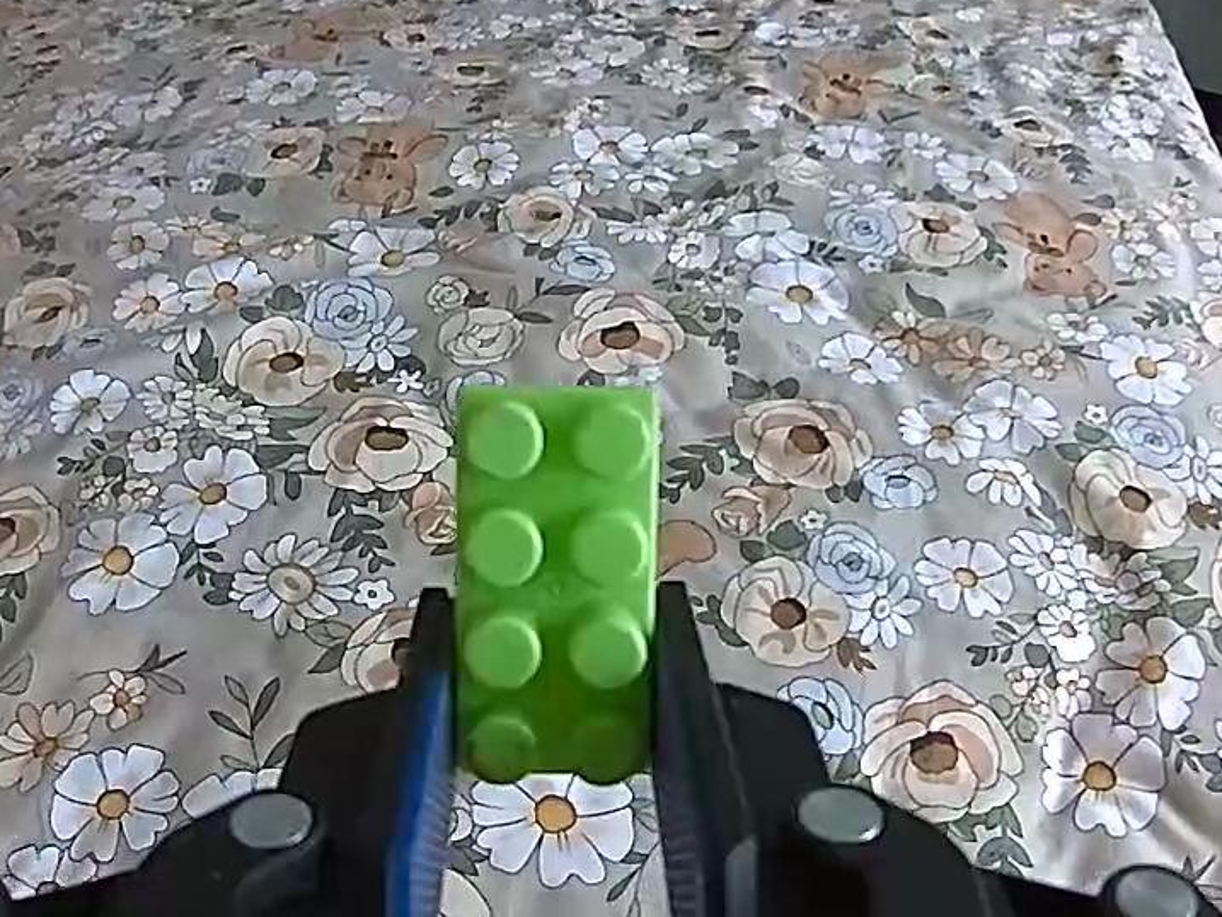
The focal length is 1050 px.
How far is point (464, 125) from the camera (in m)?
1.009
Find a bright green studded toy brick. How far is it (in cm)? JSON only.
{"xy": [558, 575], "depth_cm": 10.6}
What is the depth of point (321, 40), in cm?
118.8
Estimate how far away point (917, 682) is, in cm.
54.6
